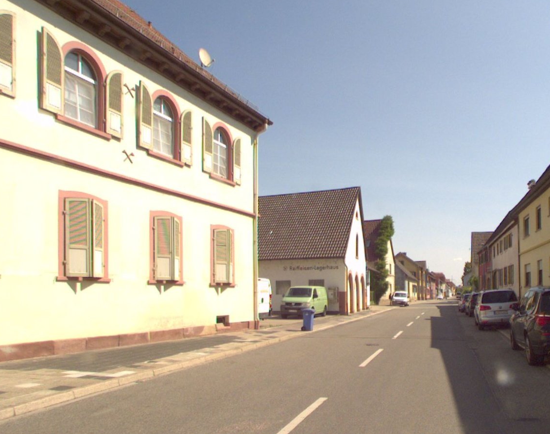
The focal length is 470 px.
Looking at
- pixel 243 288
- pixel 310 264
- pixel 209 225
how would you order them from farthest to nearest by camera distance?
pixel 310 264 > pixel 243 288 > pixel 209 225

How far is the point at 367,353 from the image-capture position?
11.4m

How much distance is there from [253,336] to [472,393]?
33.0 ft

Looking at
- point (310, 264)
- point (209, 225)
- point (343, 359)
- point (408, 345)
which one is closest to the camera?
point (343, 359)

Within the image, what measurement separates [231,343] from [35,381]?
6457mm

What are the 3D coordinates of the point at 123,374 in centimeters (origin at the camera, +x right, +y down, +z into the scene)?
(-265, 279, 849)

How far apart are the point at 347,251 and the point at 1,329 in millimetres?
25274

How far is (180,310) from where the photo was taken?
1504 centimetres

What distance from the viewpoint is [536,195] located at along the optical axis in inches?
950

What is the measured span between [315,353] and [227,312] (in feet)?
19.9

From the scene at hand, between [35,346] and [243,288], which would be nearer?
[35,346]

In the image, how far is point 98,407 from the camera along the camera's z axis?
21.3ft

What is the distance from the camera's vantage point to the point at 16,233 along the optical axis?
1094 cm

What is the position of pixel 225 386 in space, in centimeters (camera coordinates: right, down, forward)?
(-81, 279, 771)

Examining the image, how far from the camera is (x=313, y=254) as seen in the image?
32.7 meters

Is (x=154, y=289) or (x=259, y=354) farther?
(x=154, y=289)

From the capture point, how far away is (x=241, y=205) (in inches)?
734

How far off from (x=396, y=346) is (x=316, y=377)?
202 inches

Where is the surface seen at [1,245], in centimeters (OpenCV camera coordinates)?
(-556, 67, 1061)

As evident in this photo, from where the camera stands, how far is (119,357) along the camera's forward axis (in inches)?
426

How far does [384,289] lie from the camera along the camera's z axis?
5524 centimetres

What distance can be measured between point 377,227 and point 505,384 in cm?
5414

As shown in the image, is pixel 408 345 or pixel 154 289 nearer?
pixel 408 345
